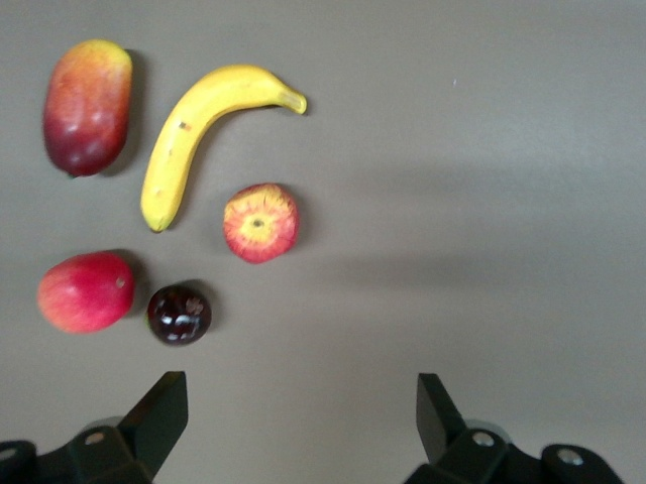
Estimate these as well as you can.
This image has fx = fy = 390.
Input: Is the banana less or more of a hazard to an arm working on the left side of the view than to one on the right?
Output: More.
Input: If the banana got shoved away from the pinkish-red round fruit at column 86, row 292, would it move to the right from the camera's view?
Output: Yes.
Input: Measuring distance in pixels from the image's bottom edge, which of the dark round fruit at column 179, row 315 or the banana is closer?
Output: The dark round fruit.
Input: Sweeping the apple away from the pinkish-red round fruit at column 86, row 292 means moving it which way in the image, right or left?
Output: Right.
